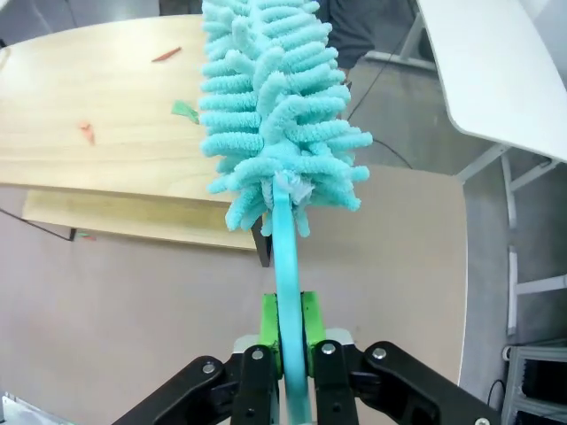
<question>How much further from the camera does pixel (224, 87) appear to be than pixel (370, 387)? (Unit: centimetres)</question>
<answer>~5.2 centimeters</answer>
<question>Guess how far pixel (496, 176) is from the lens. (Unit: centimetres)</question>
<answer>~147.1 centimeters</answer>
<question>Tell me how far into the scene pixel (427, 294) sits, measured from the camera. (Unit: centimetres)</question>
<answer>~51.2 centimeters</answer>
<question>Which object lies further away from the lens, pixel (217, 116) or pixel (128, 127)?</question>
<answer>Pixel (128, 127)</answer>
